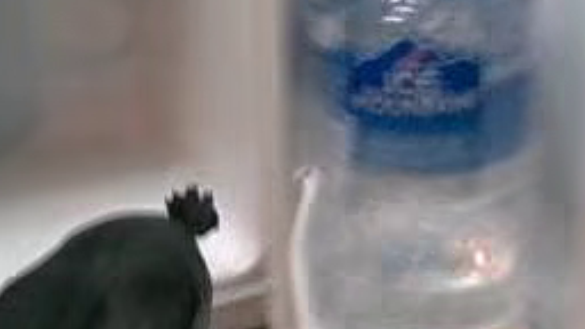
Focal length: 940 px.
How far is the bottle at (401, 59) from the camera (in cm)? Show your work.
Physical size ≈ 6.3 cm
Endpoints: (312, 62), (532, 55)
Apparent size = sqrt((532 - 312)^2 + (62 - 55)^2) = 220 px
Depth = focal length * physical size / apparent size = 940 * 6.3 / 220 = 26.9 cm
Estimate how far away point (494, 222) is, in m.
0.28
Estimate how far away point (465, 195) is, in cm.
27.0
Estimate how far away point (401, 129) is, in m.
0.26
